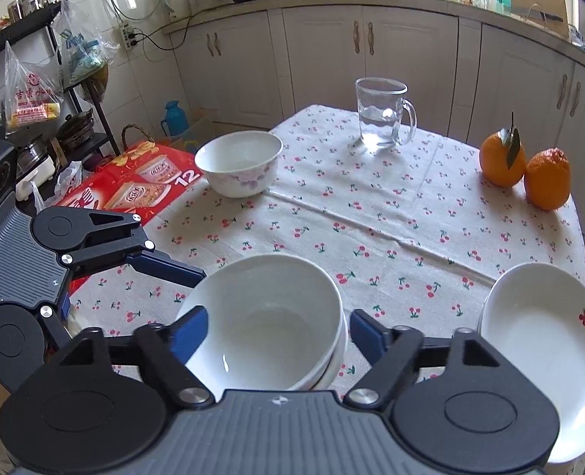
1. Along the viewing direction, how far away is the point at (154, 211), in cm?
Roughly 40.6 centimetres.
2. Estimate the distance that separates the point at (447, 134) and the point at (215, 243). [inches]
roughly 42.7 inches
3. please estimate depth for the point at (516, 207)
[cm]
The depth is 31.2 centimetres.
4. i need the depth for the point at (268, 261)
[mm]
177 millimetres.
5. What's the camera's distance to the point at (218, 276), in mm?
179 millimetres from the camera.
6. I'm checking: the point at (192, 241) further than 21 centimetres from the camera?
Yes
